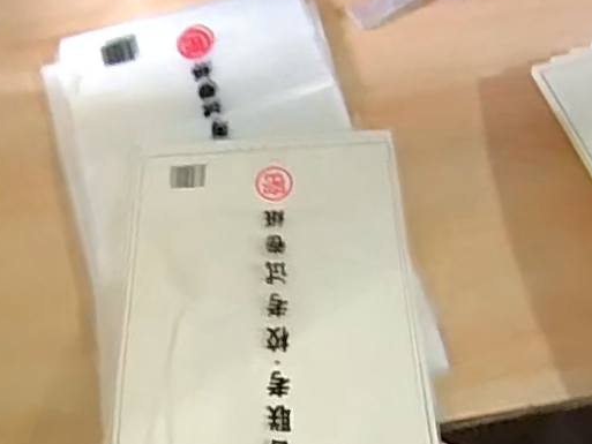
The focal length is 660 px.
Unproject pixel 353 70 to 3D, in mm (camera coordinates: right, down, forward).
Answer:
(66, -173, 761)

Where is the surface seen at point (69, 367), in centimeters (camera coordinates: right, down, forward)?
(-20.7, 13.3, 60.7)

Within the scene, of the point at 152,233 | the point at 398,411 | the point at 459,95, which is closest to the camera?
the point at 398,411

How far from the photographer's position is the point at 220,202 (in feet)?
2.140

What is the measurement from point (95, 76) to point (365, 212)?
347 mm

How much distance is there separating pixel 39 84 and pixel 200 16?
0.658ft

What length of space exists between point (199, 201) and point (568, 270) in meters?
0.368

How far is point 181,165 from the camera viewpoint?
67.3 cm

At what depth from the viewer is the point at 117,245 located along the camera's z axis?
0.640m

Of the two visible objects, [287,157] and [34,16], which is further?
[34,16]

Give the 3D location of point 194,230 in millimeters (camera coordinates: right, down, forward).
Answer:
(-98, 8, 637)

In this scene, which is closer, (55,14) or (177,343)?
(177,343)

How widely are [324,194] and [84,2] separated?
41.0cm

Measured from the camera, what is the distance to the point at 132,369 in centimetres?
55.2

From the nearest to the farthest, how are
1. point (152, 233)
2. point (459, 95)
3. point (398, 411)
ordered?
point (398, 411), point (152, 233), point (459, 95)

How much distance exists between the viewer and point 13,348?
0.601 m

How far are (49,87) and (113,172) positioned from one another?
0.152 meters

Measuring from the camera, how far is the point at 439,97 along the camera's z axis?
2.423ft

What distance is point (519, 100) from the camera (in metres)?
0.707

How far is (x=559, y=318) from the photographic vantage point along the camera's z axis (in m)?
0.656

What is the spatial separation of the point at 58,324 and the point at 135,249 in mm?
98

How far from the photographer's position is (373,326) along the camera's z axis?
584mm

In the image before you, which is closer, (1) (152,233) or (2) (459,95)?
(1) (152,233)
